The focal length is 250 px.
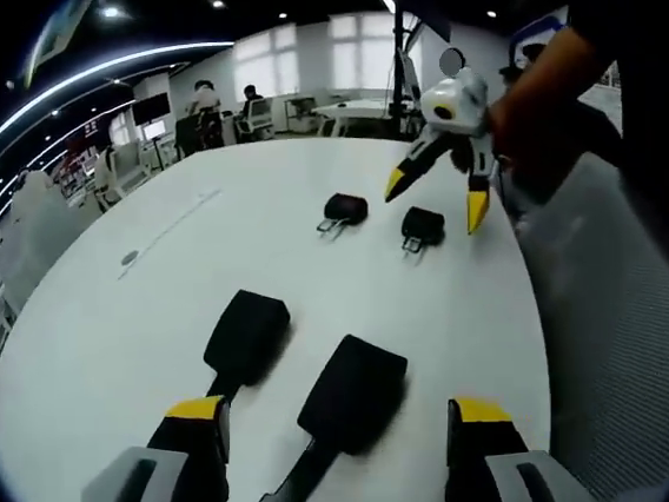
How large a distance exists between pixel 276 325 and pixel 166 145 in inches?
175.10

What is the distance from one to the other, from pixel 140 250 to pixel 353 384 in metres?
0.40

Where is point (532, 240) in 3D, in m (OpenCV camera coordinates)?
(0.277, -0.023, 0.269)

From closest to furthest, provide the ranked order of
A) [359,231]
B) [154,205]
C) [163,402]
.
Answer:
[163,402] → [359,231] → [154,205]

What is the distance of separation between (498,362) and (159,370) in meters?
0.31

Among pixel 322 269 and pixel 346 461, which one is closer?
pixel 346 461

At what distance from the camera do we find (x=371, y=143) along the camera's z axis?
2.270 feet

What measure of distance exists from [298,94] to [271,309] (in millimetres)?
5421

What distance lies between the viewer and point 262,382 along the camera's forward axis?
0.17m

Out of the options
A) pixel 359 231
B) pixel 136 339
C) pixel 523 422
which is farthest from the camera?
pixel 359 231

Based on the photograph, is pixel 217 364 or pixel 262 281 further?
pixel 262 281

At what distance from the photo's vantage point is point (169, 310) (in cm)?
22.8

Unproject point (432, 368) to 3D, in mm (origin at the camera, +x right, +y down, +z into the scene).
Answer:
(78, 90, 169)

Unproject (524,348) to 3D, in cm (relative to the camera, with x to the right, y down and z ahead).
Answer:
(17.6, 8.4, 16.7)

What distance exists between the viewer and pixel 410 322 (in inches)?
8.08

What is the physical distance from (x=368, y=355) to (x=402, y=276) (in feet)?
0.38

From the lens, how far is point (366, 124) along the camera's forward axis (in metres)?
2.72

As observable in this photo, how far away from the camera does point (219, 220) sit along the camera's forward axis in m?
0.37

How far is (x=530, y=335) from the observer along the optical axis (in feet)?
0.58

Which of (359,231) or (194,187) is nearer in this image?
(359,231)

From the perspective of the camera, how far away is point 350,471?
0.11 metres

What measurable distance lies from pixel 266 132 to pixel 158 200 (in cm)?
454.2

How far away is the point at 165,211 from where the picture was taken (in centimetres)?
43.8
